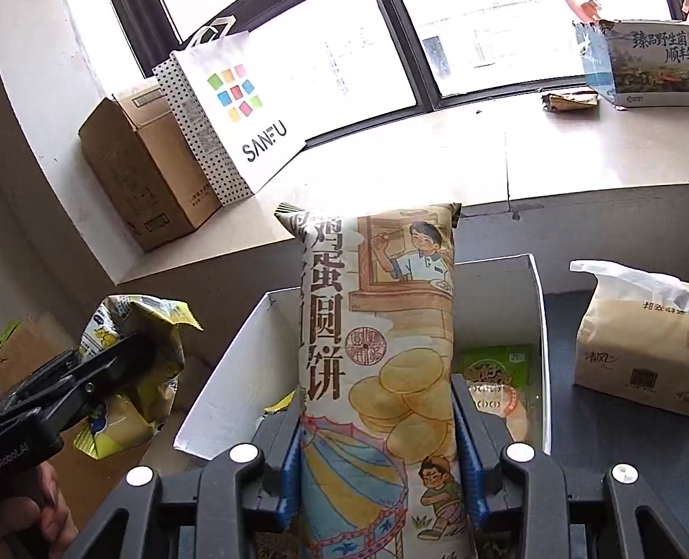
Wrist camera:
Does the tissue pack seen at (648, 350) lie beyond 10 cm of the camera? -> Yes
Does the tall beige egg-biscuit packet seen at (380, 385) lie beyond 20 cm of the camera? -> No
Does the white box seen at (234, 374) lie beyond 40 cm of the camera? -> No
